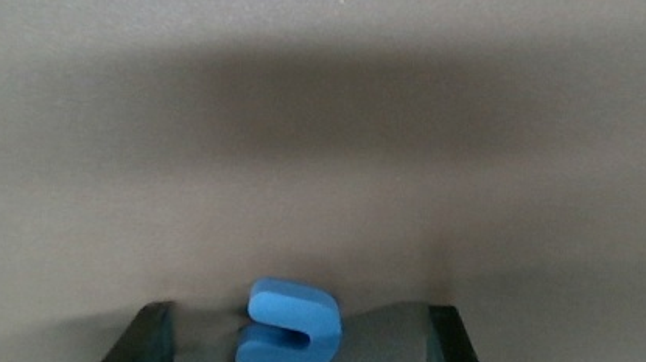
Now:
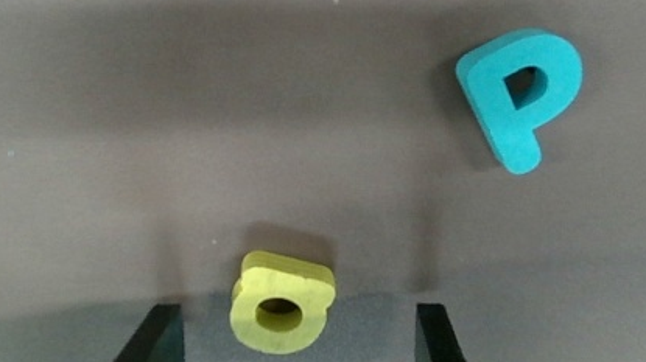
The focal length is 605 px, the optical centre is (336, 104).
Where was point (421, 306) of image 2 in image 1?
on the gripper
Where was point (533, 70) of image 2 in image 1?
out of view
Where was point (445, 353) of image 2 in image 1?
on the gripper
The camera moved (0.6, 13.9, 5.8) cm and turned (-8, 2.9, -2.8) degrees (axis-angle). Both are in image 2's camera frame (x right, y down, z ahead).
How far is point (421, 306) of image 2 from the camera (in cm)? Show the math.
Same point in image 1: it moves with the camera, so can't triangulate
Depth by eye ≈ 15.2 cm
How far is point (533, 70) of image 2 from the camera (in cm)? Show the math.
Same point in image 1: out of view, so can't triangulate
Depth by eye ≈ 14.0 cm
